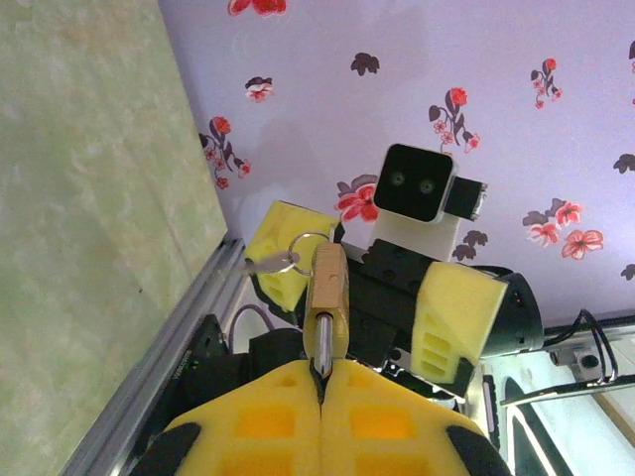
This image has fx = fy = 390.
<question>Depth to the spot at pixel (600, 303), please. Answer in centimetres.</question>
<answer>73.2 centimetres</answer>
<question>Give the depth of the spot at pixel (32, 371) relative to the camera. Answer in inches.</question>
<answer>9.3 inches</answer>
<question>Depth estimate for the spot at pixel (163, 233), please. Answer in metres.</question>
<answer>0.423 metres</answer>
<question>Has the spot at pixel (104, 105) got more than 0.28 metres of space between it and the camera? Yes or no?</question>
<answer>yes</answer>
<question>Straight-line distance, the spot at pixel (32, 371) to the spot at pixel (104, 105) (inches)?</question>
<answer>9.4 inches</answer>
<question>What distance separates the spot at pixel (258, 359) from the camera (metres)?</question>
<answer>0.384 metres</answer>
